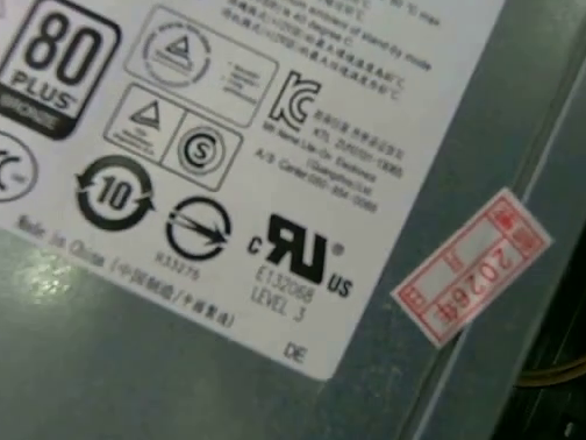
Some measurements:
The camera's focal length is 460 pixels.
The spot at (280, 182) sits 4.3 centimeters from the camera.
The spot at (550, 22) sits 4.5 centimeters from the camera.
The spot at (448, 290) sits 4.3 centimeters from the camera.
The spot at (469, 297) sits 4.3 centimeters from the camera.
